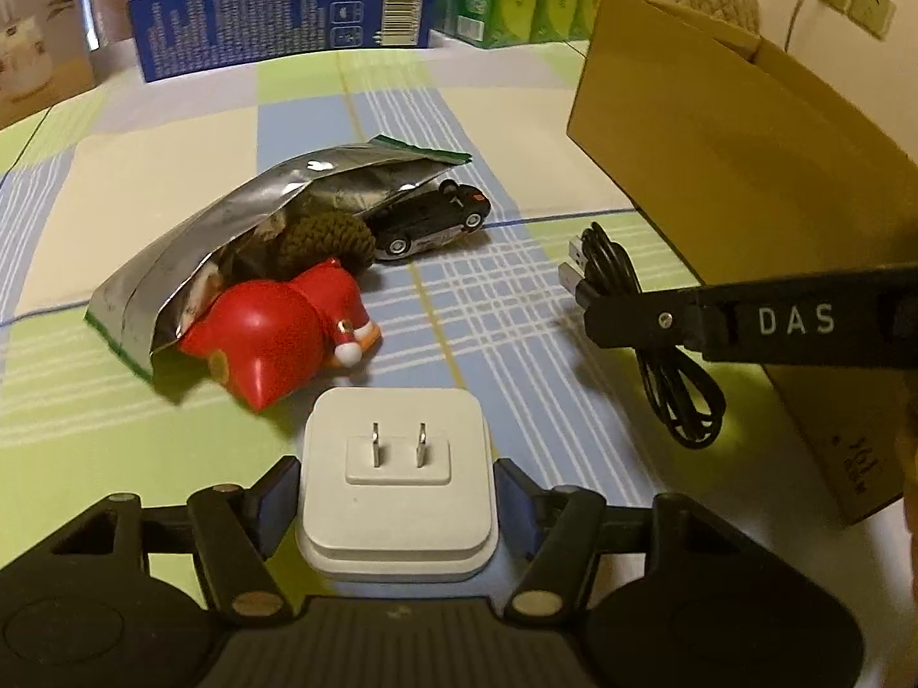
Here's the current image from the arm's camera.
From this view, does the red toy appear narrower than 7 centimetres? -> Yes
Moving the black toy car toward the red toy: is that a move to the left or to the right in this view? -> left
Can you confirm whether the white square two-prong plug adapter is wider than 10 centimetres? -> No
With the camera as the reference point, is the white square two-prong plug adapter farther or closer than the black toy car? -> closer
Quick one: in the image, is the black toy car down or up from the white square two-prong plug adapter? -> up
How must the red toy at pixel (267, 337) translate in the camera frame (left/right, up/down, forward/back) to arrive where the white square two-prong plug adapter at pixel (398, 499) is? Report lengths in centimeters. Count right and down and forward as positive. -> [4.5, 4.5, -3.2]
